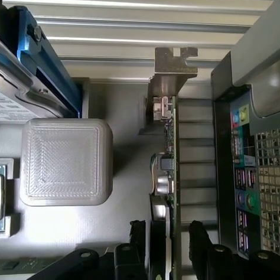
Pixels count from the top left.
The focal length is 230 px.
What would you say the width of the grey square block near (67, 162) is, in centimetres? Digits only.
2.9

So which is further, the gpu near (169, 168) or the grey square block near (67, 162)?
gpu

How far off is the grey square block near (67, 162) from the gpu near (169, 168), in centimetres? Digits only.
7.7

